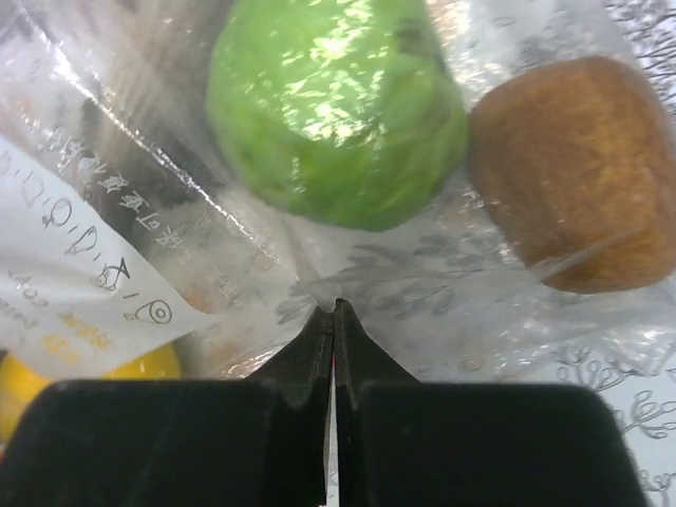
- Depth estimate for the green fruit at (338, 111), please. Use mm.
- Roughly 103 mm.
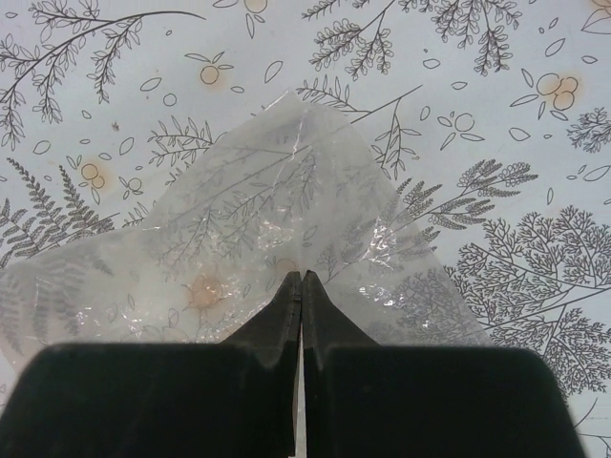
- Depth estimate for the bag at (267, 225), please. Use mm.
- Roughly 185 mm.
